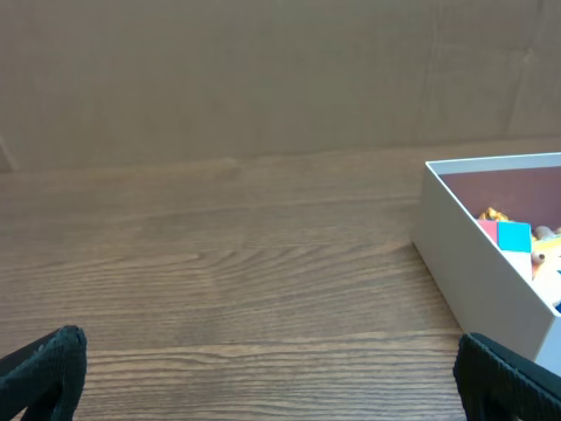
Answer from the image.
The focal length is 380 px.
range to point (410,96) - 57.8 cm
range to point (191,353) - 29.8 cm
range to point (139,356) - 29.8 cm
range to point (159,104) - 56.7 cm
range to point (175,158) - 61.5 cm
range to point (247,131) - 59.5 cm
